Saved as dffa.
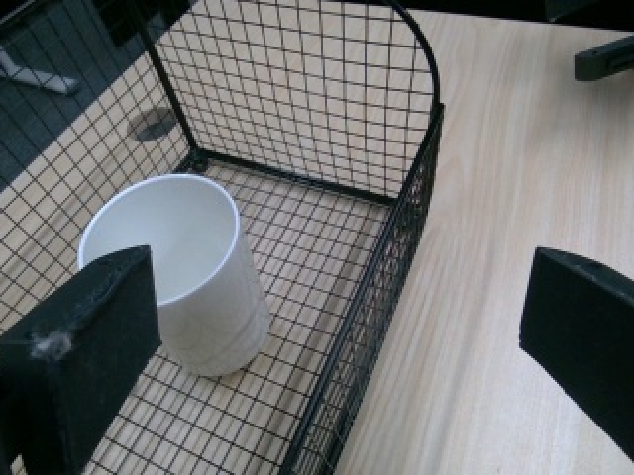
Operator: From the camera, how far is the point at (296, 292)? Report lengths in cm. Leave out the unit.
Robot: 28.7
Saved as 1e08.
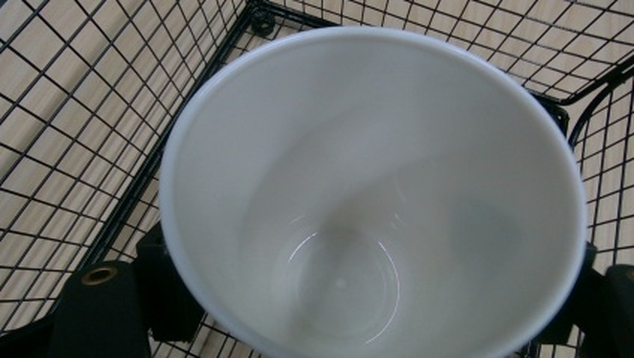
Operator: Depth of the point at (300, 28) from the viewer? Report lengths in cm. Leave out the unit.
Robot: 20.6
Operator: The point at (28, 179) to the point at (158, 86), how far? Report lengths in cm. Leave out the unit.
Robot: 8.6
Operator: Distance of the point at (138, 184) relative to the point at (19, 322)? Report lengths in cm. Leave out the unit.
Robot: 8.1
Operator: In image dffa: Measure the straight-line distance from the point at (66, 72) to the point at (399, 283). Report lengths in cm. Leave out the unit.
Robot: 197.6
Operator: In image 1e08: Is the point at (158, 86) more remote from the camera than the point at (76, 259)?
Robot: Yes
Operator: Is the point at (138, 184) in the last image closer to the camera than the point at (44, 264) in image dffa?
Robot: Yes
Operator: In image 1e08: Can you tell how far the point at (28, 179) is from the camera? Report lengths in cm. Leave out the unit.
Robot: 17.4
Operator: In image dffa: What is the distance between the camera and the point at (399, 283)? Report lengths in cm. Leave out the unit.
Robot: 26.2
